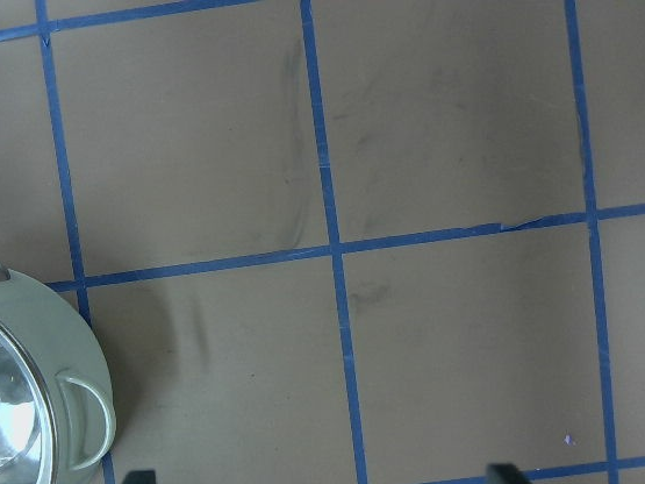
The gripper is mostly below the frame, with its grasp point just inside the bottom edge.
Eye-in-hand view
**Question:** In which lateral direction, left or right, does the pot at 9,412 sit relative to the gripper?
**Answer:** left

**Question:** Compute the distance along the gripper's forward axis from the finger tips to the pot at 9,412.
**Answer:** roughly 26.0 cm

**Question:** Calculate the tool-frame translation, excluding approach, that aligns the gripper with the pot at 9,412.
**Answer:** 22.5 cm left, 7.1 cm down

